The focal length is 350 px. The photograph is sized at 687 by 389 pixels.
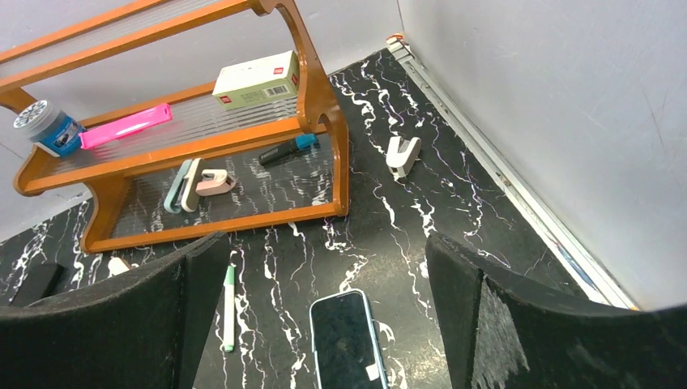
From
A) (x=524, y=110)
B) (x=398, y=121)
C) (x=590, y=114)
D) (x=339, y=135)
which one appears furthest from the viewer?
(x=398, y=121)

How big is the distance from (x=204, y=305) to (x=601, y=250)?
409mm

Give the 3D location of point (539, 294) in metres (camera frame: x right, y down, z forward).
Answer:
(0.045, 0.022, 0.080)

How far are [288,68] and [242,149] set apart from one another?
0.781 feet

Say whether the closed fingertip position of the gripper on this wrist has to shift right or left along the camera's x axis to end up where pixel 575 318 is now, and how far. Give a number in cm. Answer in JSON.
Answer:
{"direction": "right", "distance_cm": 4.5}

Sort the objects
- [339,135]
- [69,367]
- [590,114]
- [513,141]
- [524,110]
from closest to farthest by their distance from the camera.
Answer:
1. [69,367]
2. [590,114]
3. [524,110]
4. [513,141]
5. [339,135]

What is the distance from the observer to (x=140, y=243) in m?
0.60

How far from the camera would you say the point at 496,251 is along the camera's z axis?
1.402ft

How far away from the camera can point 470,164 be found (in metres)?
0.50

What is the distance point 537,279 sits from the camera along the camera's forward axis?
0.40 meters

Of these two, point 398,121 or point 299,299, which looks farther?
point 398,121

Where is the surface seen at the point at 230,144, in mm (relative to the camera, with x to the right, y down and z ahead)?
(-144, -68, 444)

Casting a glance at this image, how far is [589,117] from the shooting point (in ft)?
1.01

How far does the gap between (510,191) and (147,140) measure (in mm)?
516

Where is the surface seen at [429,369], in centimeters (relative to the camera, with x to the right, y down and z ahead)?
(9.4, 18.8, 38.1)

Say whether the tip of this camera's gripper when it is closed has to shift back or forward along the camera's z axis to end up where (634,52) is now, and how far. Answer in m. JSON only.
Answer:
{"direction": "forward", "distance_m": 0.088}

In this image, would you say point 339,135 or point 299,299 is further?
point 339,135

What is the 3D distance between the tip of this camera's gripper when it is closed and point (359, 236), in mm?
351

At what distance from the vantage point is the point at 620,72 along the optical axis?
25.5 cm

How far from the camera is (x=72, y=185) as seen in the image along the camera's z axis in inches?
29.19

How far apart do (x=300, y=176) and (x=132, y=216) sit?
0.35 metres

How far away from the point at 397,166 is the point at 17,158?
721mm

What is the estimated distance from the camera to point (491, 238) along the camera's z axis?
438mm

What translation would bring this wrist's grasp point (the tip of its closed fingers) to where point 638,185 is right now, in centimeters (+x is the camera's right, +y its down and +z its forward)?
(25.3, -2.8, 14.0)

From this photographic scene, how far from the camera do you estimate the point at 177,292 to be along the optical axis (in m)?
0.10

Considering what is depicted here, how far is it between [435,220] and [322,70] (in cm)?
25.8

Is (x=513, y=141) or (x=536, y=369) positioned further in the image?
(x=513, y=141)
